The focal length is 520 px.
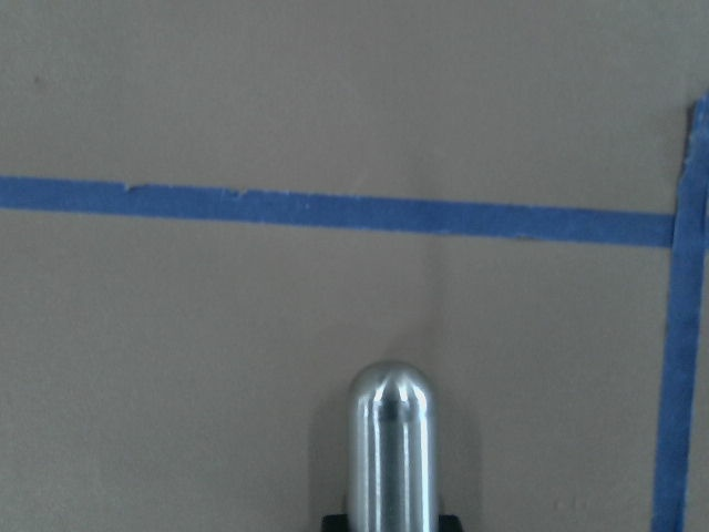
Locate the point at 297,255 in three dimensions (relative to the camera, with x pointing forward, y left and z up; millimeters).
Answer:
(156, 17, 4)

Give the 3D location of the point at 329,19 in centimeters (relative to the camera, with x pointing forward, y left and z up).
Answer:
(15.3, 0.8, 7.4)

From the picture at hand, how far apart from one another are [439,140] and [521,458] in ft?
0.325

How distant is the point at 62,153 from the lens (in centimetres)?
15.7

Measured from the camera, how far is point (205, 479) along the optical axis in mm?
159

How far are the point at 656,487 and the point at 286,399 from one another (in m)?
0.115

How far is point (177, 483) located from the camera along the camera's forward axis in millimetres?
160

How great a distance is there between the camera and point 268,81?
154 millimetres

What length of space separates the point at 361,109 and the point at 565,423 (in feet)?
0.370

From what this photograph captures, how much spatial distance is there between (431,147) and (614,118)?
2.14 inches

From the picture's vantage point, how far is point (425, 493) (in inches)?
5.52

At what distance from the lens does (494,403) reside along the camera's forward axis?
6.14 inches

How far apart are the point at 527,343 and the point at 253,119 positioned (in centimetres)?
10.6

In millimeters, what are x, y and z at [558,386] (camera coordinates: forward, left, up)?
(155, -61, -35)

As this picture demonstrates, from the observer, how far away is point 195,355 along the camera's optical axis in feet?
0.518

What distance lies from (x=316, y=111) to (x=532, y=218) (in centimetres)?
7.2

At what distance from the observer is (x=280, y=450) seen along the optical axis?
158 mm

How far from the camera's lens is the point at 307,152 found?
0.508 feet
